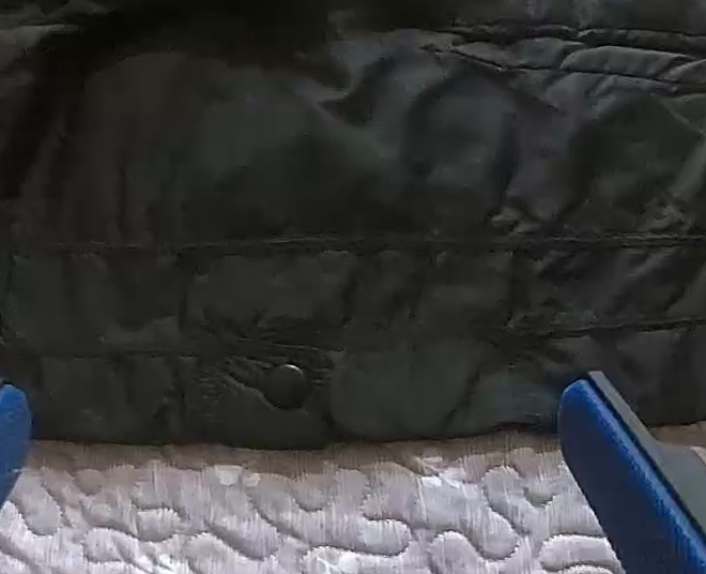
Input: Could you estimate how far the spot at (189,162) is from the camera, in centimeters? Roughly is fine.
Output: The camera sees the spot at (189,162) at a depth of 30 centimeters.
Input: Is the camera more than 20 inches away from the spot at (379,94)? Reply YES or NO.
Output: NO
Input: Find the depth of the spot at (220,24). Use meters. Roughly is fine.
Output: The distance from the camera to the spot at (220,24) is 0.32 meters.
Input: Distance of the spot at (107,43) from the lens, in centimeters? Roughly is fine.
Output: The range from the camera to the spot at (107,43) is 32 centimeters.
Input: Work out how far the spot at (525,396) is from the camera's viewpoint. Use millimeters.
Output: The spot at (525,396) is at a depth of 284 millimeters.
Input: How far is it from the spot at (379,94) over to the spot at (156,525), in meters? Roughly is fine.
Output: The vector from the spot at (379,94) to the spot at (156,525) has a length of 0.23 meters.
